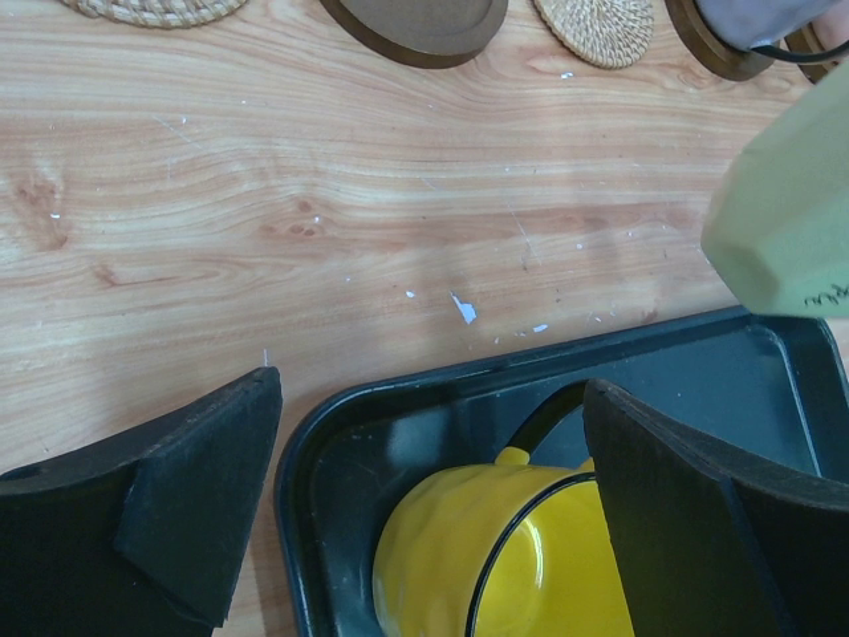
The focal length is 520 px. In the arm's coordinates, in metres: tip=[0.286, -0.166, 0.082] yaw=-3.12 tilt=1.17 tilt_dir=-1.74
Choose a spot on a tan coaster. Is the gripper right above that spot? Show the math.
Tan coaster: at (605, 32)
Where the gripper would land: (377, 403)
Offset right in the picture ≈ 0.132 m
Offset up in the picture ≈ 0.228 m
Picture right, in the arm's axes = (cos(yaw), sin(yaw)) = (cos(-3.12), sin(-3.12)) = (-1.000, -0.022)
Picture up, in the arm's axes = (-sin(yaw), cos(yaw)) = (0.022, -1.000)
Move = offset right * picture right + offset up * picture up = 0.132 * (-1.000, -0.022) + 0.228 * (0.022, -1.000) = (-0.127, -0.231) m
Goal = tip + move = (0.286, -0.166) + (-0.127, -0.231) = (0.159, -0.397) m
Distance to move = sqrt((-0.127)^2 + (-0.231)^2) = 0.264 m
Lined up (within 0.02 m)? 0.264 >= 0.02, so no
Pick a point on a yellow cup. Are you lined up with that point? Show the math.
Yellow cup: at (496, 550)
Where the gripper would land: (377, 403)
Offset right in the picture ≈ 0.016 m
Offset up in the picture ≈ -0.042 m
Picture right, in the arm's axes = (cos(yaw), sin(yaw)) = (cos(-3.12), sin(-3.12)) = (-1.000, -0.022)
Picture up, in the arm's axes = (-sin(yaw), cos(yaw)) = (0.022, -1.000)
Move = offset right * picture right + offset up * picture up = 0.016 * (-1.000, -0.022) + (-0.042) * (0.022, -1.000) = (-0.017, 0.042) m
Goal = tip + move = (0.286, -0.166) + (-0.017, 0.042) = (0.269, -0.124) m
Distance to move = sqrt((-0.017)^2 + 0.042^2) = 0.045 m
Lined up (within 0.02 m)? 0.045 >= 0.02, so no
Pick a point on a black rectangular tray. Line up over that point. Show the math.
Black rectangular tray: at (756, 381)
Where the gripper would land: (377, 403)
Offset right in the picture ≈ 0.252 m
Offset up in the picture ≈ 0.032 m
Picture right, in the arm's axes = (cos(yaw), sin(yaw)) = (cos(-3.12), sin(-3.12)) = (-1.000, -0.022)
Picture up, in the arm's axes = (-sin(yaw), cos(yaw)) = (0.022, -1.000)
Move = offset right * picture right + offset up * picture up = 0.252 * (-1.000, -0.022) + 0.032 * (0.022, -1.000) = (-0.251, -0.038) m
Goal = tip + move = (0.286, -0.166) + (-0.251, -0.038) = (0.035, -0.204) m
Distance to move = sqrt((-0.251)^2 + (-0.038)^2) = 0.254 m
Lined up already (within 0.02 m)? 0.254 >= 0.02, so no
